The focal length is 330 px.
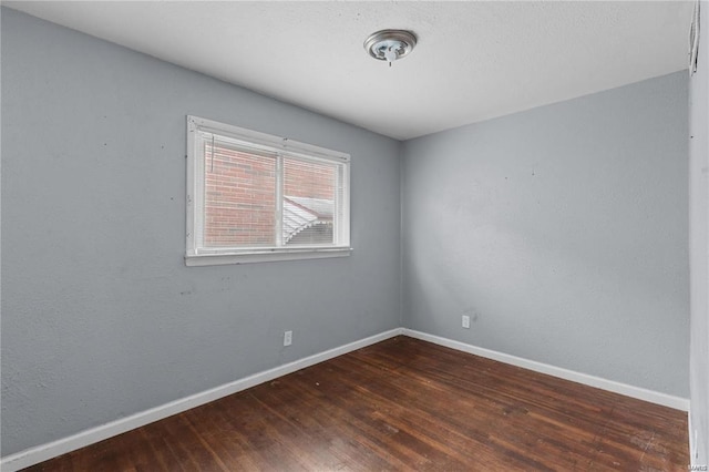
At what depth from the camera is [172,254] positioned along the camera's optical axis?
2.23 meters

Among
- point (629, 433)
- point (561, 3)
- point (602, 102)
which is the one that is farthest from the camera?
point (602, 102)

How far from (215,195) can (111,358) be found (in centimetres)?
123

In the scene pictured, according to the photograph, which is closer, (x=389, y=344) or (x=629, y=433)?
(x=629, y=433)

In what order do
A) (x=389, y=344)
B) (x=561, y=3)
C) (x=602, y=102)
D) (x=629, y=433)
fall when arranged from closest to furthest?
1. (x=561, y=3)
2. (x=629, y=433)
3. (x=602, y=102)
4. (x=389, y=344)

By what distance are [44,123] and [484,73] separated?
2753mm

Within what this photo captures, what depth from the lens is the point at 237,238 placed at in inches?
103

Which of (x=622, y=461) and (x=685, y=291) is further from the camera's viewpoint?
(x=685, y=291)

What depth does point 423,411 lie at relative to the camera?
89.9 inches

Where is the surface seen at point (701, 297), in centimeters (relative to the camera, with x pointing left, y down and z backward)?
(-140, 25, -132)

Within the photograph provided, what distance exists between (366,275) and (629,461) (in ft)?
7.97

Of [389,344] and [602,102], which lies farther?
[389,344]

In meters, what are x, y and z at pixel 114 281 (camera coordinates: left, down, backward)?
(1.47, 0.28, -2.00)

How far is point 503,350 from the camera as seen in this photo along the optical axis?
3.18 m

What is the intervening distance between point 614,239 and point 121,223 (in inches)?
139

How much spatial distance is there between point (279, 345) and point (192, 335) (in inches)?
29.7

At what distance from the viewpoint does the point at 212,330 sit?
2.42 meters

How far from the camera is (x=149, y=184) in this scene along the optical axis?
2137 mm

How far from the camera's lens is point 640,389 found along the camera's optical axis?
8.03ft

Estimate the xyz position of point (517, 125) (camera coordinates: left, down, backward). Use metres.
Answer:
(-1.54, -1.04, -3.09)

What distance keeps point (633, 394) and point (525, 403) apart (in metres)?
0.86

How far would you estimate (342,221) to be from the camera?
3441 mm

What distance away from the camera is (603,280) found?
8.59 feet
